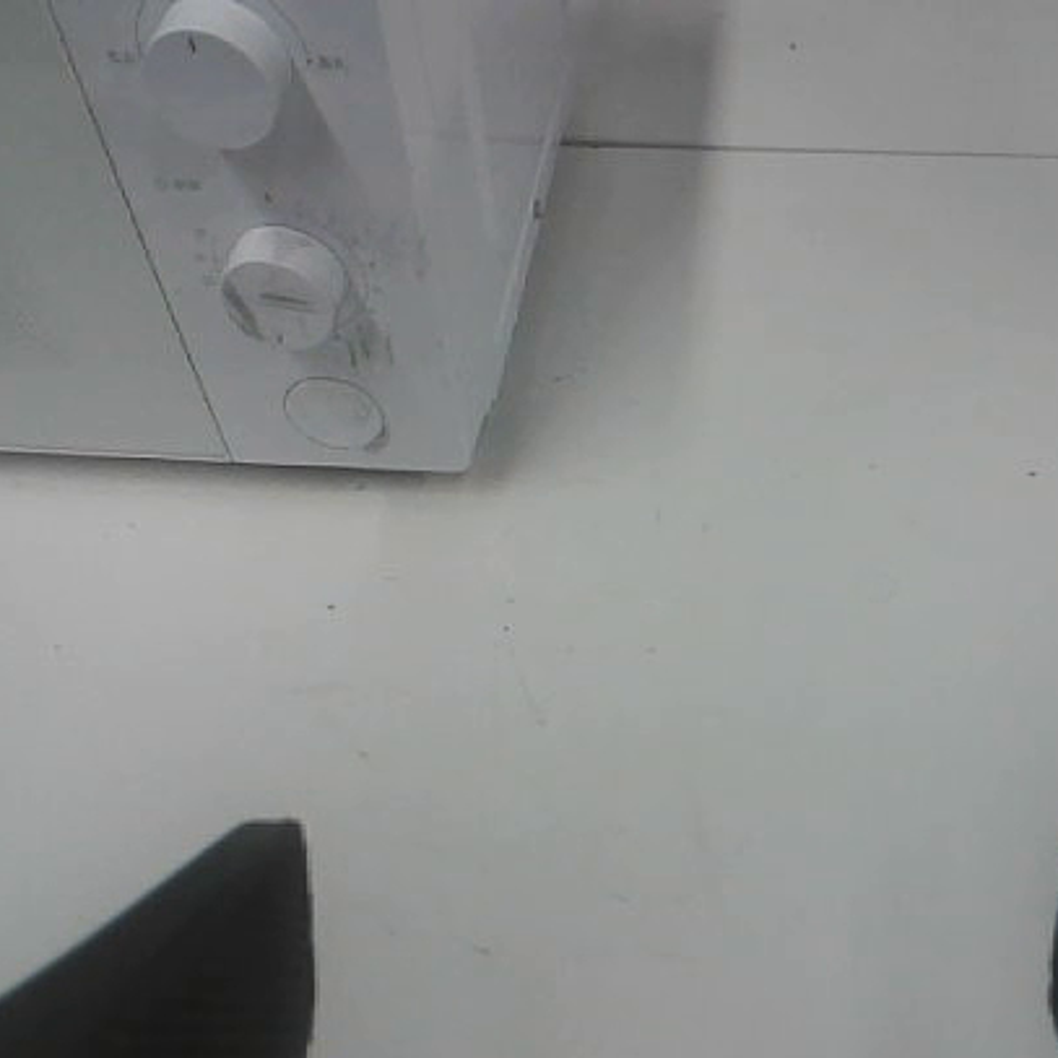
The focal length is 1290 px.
Should a centred tool travel away from or towards the right side of the frame to grab the timer knob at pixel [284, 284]?
Answer: Away from
Which half of the photo would you search to find the round button at pixel [326, 409], left or right?
Answer: Left
